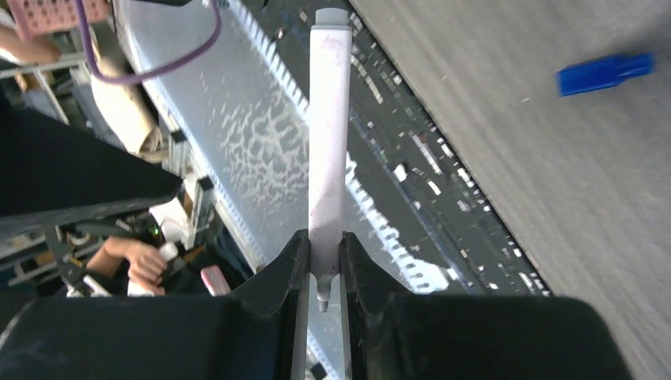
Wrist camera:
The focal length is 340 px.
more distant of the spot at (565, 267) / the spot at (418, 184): The spot at (418, 184).
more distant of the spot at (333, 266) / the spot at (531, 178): The spot at (531, 178).
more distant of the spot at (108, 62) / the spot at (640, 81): The spot at (108, 62).
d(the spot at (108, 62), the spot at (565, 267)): 106.4cm.
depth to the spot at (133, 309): 3.3cm.
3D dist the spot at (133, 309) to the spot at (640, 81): 20.9cm.
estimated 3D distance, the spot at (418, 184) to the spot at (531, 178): 8.9cm.
